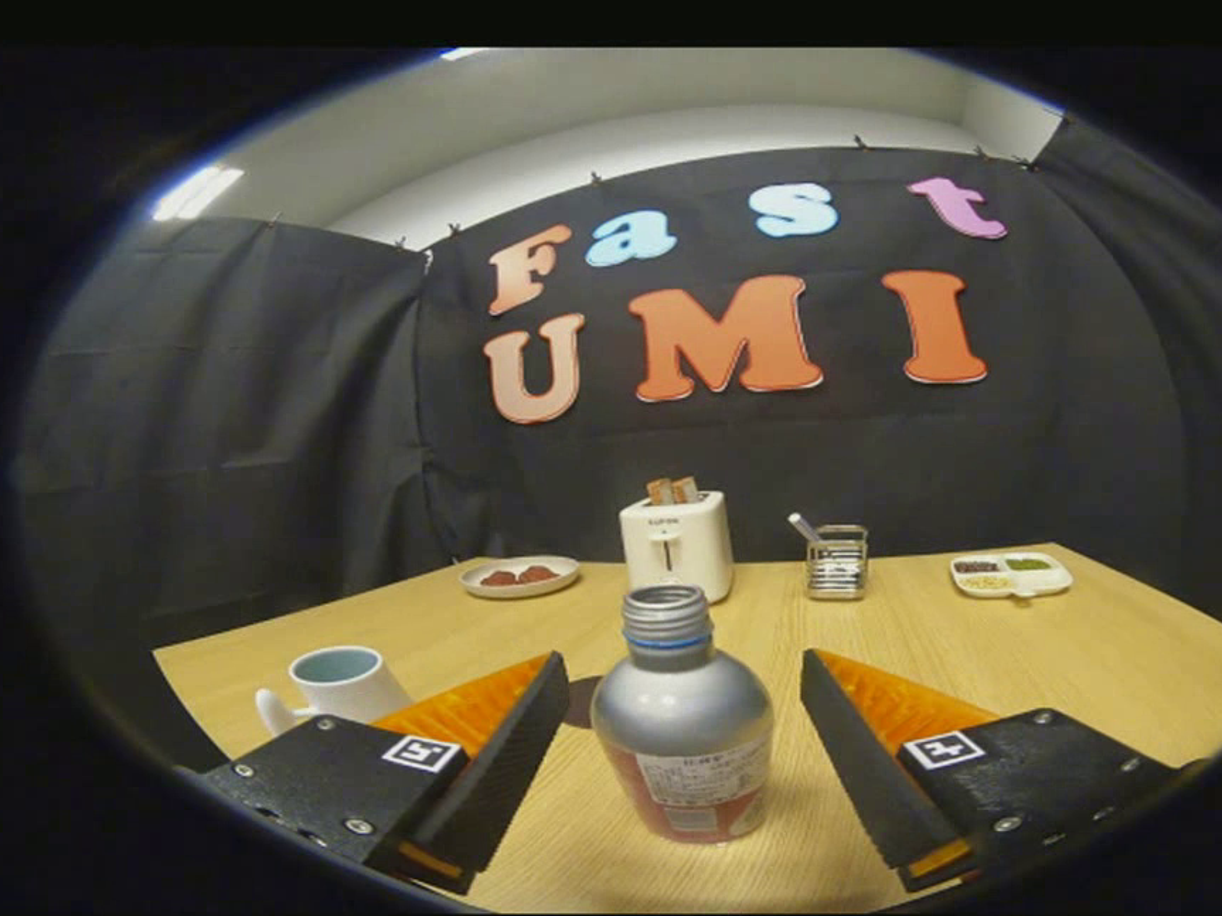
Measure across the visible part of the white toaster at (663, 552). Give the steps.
Physical span ≈ 14.8 cm
Opposite edges: (626, 558), (730, 543)
Apparent span = √((730 − 626)² + (558 − 543)²) = 105 px
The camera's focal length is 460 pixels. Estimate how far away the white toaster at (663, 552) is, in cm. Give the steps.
Depth = focal length × physical span ÷ apparent span = 460 × 14.8 ÷ 105 = 64.8 cm
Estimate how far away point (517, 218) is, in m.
0.998
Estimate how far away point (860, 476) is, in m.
0.831
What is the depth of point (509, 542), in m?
1.169
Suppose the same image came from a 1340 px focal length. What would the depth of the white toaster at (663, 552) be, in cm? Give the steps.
Depth = focal length × physical span ÷ apparent span = 1340 × 14.8 ÷ 105 = 188.9 cm
